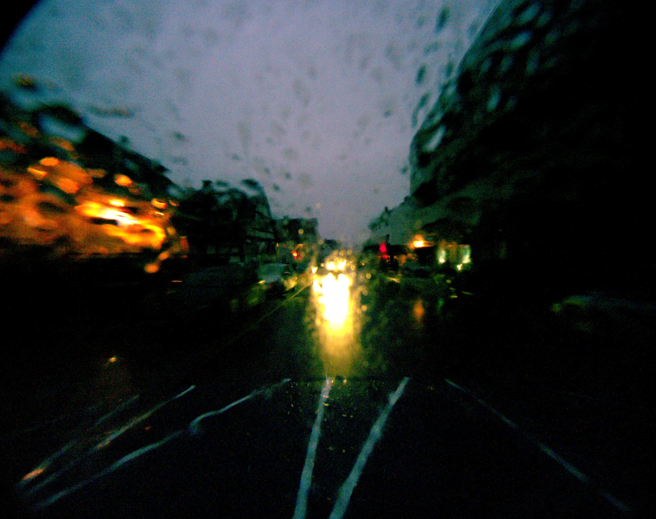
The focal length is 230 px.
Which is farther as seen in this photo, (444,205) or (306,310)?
(444,205)

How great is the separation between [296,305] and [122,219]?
821 cm

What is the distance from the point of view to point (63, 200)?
25.4ft

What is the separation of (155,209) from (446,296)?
13666 millimetres

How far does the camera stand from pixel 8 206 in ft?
21.2

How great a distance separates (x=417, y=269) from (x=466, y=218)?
15.4 metres

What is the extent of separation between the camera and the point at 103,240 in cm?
902

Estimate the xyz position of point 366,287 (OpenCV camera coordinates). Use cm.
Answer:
(232, 159, 1436)

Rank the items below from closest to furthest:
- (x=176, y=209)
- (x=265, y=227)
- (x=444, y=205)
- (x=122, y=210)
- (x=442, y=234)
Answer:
(x=122, y=210), (x=176, y=209), (x=444, y=205), (x=442, y=234), (x=265, y=227)

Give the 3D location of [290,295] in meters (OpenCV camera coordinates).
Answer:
(-1.90, 1.63, 11.15)

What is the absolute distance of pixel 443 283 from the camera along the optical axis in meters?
15.7

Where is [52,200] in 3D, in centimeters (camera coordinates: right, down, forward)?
(-891, -197, 742)

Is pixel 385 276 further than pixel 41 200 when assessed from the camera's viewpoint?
Yes

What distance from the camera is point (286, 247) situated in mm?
52694

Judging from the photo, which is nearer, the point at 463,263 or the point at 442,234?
the point at 463,263

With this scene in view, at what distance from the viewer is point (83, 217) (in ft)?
26.8

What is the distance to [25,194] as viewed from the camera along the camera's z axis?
267 inches

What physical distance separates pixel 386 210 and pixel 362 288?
141 ft

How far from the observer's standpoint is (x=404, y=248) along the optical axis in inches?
1539

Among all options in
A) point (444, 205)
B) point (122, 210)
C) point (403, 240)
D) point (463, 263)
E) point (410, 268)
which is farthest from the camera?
point (403, 240)

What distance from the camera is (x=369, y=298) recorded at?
1040 centimetres

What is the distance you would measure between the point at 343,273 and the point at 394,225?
1508cm

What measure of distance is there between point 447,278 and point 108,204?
1772cm
